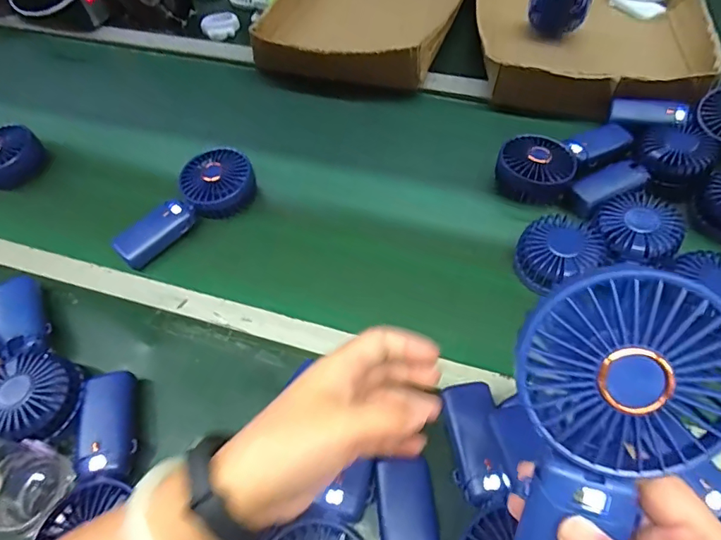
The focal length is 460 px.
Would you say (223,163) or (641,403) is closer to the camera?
(641,403)

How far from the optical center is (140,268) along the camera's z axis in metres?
0.524

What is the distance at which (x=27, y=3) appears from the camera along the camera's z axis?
0.789 metres

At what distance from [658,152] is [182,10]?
0.775 metres

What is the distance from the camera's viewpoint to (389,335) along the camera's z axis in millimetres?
287

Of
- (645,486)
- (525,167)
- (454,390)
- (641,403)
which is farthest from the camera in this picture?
(525,167)

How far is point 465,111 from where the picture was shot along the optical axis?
2.231ft

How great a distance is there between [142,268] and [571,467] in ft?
1.565

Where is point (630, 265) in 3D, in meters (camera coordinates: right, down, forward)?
(0.278, -0.005, 0.474)

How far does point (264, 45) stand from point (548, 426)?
66.5 cm

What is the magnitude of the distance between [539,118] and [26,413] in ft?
2.280

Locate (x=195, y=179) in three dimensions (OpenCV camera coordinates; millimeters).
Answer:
(-200, -109, 556)

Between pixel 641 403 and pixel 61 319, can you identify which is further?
pixel 61 319

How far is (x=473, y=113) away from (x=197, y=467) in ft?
1.986

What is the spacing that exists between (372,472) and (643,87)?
565 mm

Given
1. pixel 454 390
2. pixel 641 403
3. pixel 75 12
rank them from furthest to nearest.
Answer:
pixel 75 12
pixel 454 390
pixel 641 403

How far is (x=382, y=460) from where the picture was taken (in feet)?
1.229

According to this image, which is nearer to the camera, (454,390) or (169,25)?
(454,390)

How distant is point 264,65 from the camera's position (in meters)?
0.721

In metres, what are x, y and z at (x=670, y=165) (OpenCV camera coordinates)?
(0.354, -0.120, 0.527)

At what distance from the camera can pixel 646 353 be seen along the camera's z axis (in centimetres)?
18.4

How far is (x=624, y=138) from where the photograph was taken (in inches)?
22.33

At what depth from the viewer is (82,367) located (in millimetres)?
454
